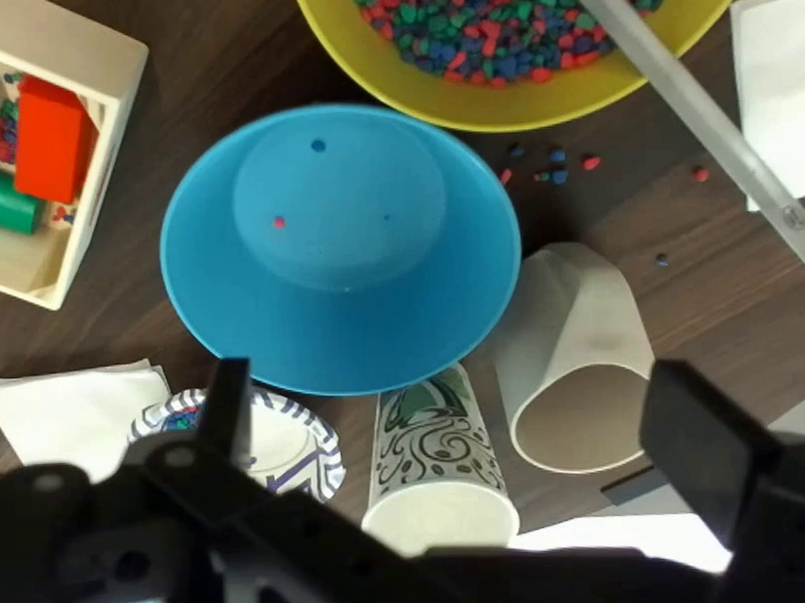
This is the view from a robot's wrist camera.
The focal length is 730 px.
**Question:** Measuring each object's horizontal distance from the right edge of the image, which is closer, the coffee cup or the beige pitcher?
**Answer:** The beige pitcher

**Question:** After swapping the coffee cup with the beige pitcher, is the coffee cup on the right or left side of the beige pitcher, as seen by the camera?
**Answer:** Right

